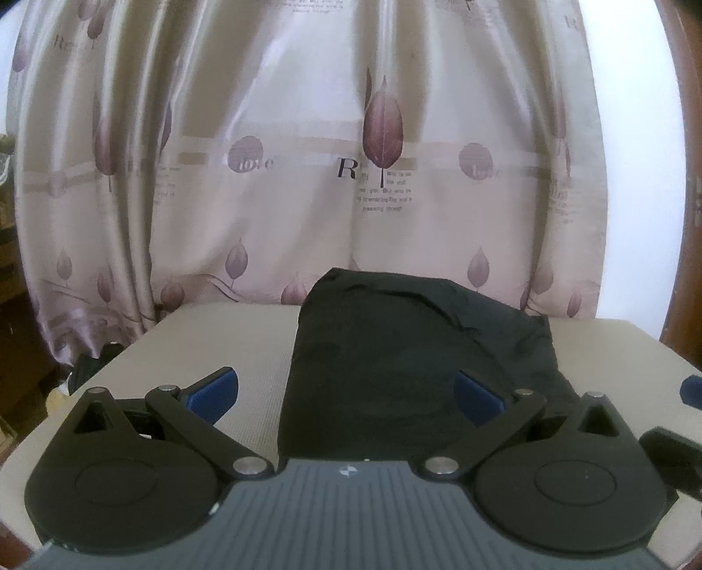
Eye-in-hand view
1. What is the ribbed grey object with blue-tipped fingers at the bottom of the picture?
It is a robotic gripper with two fingers.
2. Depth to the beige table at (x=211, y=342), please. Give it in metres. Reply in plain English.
The beige table at (x=211, y=342) has a depth from the camera of 0.513 m.
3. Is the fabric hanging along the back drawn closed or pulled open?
Drawn closed
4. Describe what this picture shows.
A grey and black gripper with blue pads faces a dark, bulky cloth-like object on a pale beige surface, with a leaf-patterned curtain behind it.
